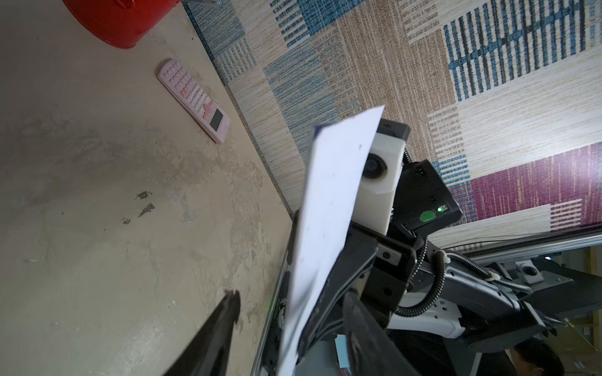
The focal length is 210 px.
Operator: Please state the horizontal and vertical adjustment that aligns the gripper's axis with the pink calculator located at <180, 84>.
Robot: left by 19.5 cm / up by 6.5 cm
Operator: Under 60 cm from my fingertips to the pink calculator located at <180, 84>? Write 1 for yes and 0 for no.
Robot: 1
